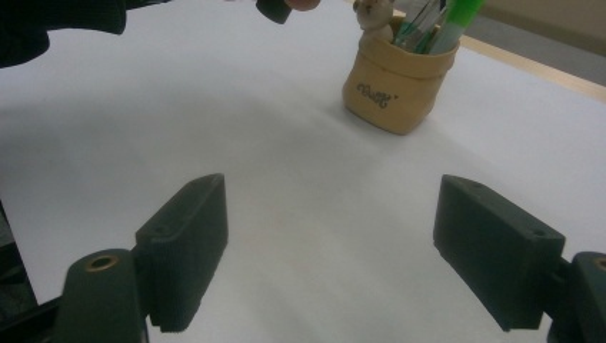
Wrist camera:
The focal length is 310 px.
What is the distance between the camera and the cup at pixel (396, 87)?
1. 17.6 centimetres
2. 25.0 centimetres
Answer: 2. 25.0 centimetres
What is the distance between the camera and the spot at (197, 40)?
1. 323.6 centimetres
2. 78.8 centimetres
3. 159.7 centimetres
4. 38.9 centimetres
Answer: 4. 38.9 centimetres
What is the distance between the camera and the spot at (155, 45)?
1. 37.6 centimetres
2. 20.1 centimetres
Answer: 1. 37.6 centimetres
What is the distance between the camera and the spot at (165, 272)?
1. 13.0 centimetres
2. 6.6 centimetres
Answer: 2. 6.6 centimetres
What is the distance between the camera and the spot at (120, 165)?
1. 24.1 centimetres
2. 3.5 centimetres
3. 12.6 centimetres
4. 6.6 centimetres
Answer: 1. 24.1 centimetres
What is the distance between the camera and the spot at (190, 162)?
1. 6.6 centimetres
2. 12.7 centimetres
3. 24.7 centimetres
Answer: 3. 24.7 centimetres
